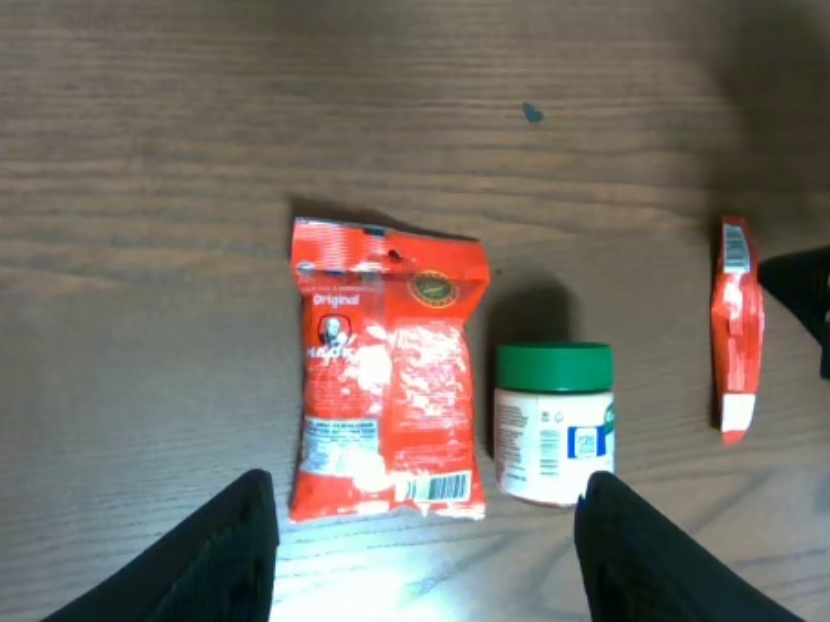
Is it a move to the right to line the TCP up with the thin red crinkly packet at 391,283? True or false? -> False.
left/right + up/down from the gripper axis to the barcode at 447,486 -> Right: 0.015 metres, down: 0.169 metres.
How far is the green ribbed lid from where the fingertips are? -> 0.230 metres.
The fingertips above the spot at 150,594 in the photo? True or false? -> True.
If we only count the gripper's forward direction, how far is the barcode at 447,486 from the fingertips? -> 0.178 metres.
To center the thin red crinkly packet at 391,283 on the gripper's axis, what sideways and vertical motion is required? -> Left: 0.017 metres, down: 0.067 metres.
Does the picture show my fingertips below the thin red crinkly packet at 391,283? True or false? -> True.
